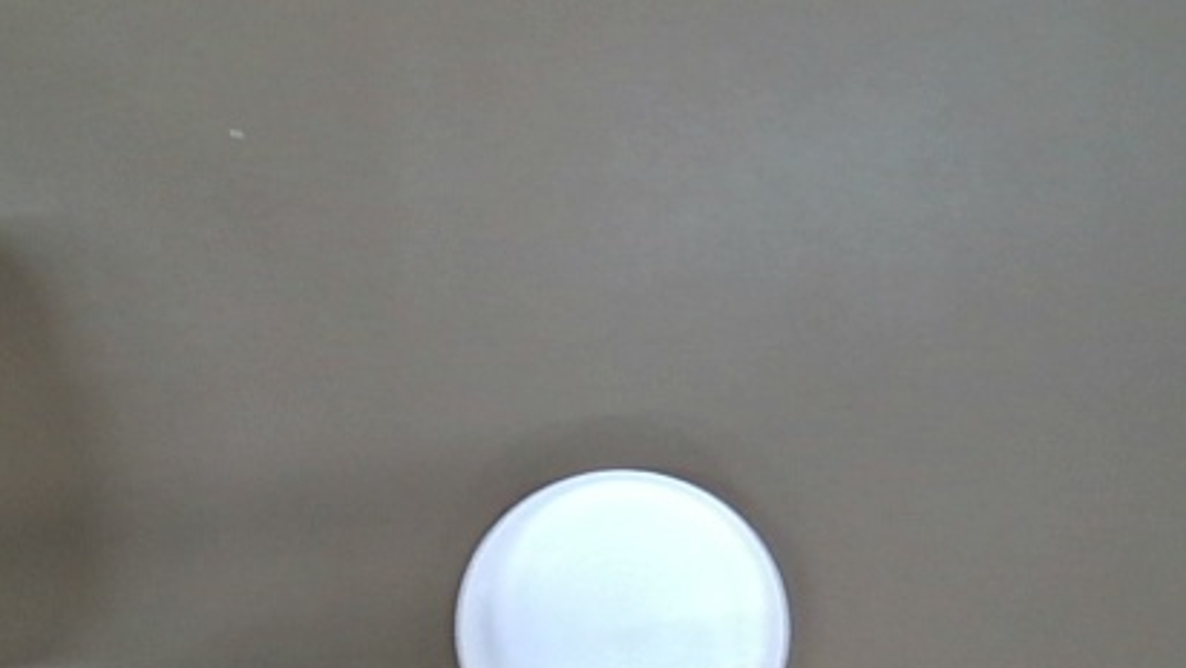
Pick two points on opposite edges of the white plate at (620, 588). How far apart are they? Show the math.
Actual size: about 18.6 cm
Opposite edges: (459, 629), (787, 629)
Size in pixels = 787 - 459 = 328 px
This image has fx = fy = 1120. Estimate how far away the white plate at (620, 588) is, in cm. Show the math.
Distance from the camera = focal length * actual size / size in pixels = 1120 * 18.6 / 328 = 63.5 cm
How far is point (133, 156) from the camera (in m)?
0.614
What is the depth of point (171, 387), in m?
0.631
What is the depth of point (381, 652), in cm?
65.0
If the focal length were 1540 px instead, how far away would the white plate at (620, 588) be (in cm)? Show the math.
Distance from the camera = focal length * actual size / size in pixels = 1540 * 18.6 / 328 = 87.3 cm
